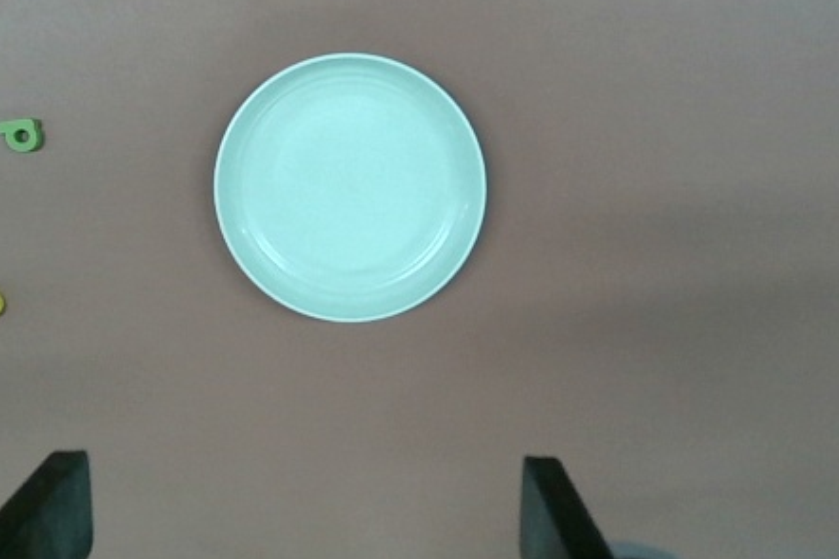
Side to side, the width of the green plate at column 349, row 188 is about 7.9 in.
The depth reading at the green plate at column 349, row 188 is 21.9 in.
